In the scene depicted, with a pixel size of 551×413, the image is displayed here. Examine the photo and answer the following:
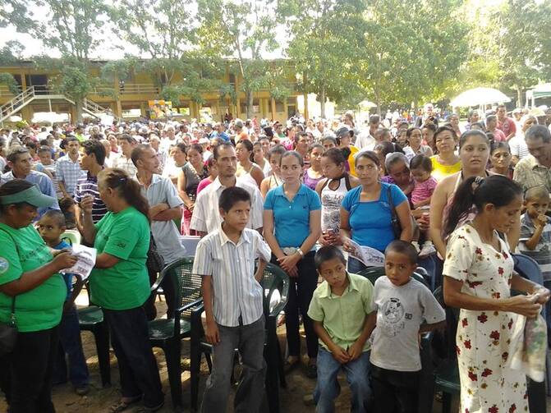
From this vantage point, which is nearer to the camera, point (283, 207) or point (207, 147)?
point (283, 207)

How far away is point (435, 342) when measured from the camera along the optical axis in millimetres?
2854

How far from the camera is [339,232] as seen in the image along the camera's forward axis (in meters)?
3.81

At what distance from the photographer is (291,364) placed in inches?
141

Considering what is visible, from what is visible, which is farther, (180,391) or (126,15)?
(126,15)

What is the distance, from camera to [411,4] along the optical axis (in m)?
25.5

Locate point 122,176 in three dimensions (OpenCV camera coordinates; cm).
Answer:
(-103, -20, 302)

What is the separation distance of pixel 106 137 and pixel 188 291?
1110cm

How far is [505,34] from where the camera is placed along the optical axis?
34.0 metres

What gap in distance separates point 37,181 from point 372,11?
25202mm

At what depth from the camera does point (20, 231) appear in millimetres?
2623

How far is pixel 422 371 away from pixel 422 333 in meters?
0.21

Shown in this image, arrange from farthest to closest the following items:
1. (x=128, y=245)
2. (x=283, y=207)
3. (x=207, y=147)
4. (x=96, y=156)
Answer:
(x=207, y=147)
(x=96, y=156)
(x=283, y=207)
(x=128, y=245)

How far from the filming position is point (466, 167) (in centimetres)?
310

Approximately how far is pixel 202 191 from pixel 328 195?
3.60 feet

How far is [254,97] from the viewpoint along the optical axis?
38.2m

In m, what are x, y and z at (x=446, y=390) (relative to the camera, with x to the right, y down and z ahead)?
(0.95, 1.02, 2.48)

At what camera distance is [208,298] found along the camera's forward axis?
2.70m

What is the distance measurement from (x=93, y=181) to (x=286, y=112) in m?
37.0

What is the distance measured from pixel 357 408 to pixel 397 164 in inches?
90.1

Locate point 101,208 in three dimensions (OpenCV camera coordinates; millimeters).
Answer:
(-1616, 23, 4152)

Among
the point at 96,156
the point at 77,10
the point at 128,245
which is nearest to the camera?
the point at 128,245

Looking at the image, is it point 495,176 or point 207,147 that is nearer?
point 495,176
